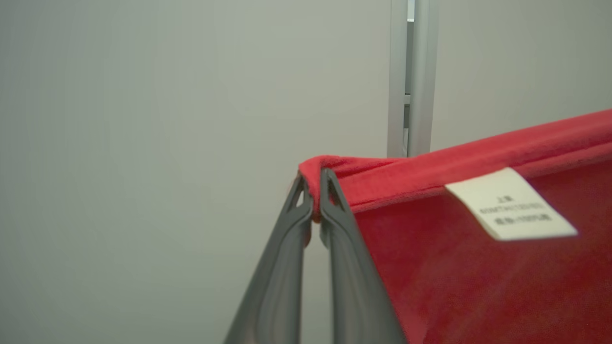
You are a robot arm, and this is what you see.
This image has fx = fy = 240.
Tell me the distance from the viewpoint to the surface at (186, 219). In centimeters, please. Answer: Around 40.2 centimeters
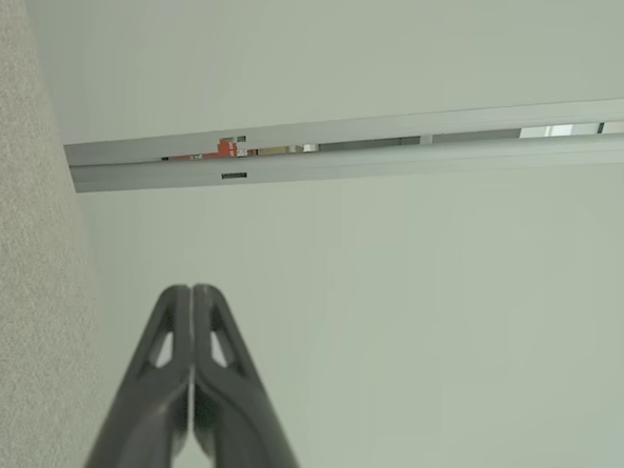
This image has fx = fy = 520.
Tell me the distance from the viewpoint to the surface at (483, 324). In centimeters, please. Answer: Around 85.6 centimeters
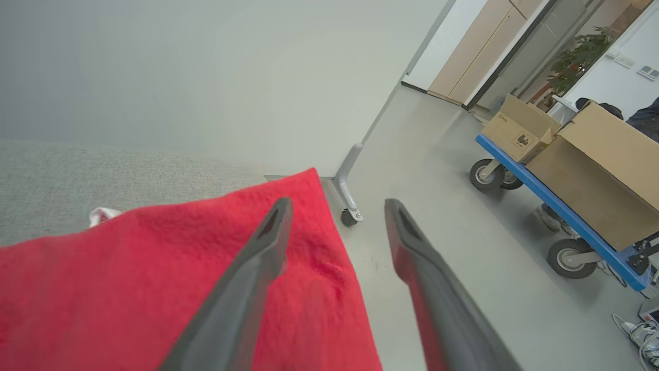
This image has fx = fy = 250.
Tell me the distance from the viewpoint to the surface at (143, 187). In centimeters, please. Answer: Around 27.3 centimeters
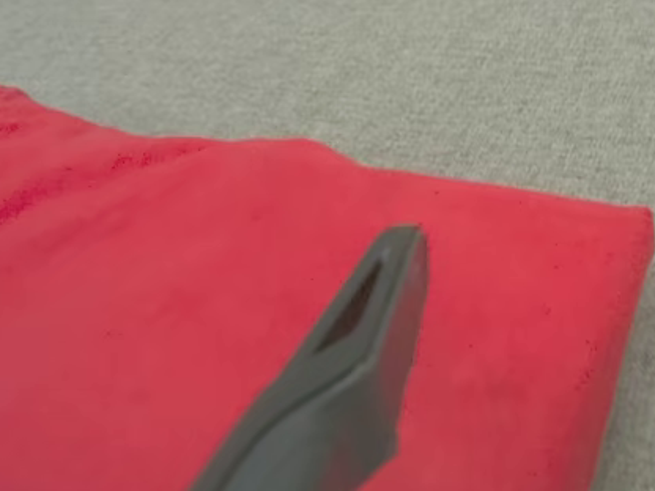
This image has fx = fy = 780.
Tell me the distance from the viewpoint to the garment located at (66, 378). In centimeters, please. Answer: Around 16.4 centimeters
